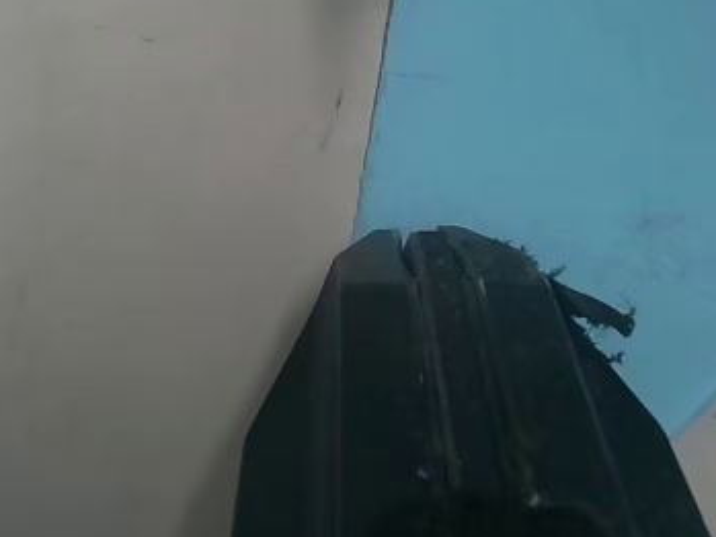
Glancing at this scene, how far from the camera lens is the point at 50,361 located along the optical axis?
3.74 inches

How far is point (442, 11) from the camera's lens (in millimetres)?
109

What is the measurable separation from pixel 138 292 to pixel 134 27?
0.04 meters

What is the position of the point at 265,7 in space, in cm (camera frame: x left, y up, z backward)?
(1.4, 3.9, -11.8)

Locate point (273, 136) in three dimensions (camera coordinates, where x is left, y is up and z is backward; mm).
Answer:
(11, 18, -109)

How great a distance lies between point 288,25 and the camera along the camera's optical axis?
117 mm

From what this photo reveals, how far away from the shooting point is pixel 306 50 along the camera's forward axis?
0.12m

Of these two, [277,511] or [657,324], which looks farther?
[657,324]

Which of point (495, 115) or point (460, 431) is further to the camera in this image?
point (495, 115)

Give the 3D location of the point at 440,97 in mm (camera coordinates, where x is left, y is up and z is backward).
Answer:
(-11, 22, -104)

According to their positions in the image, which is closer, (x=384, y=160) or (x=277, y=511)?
(x=277, y=511)

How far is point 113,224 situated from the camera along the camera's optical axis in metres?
0.10

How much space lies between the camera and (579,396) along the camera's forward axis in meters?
0.07

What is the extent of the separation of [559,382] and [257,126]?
0.06m

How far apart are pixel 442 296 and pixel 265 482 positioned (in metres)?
0.02

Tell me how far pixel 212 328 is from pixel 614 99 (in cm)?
5.8

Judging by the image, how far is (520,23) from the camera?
10.7 centimetres

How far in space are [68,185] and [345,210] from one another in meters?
0.04

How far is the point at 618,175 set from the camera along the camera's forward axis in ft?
0.32

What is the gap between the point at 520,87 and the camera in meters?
0.10

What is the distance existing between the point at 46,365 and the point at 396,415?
5.1cm
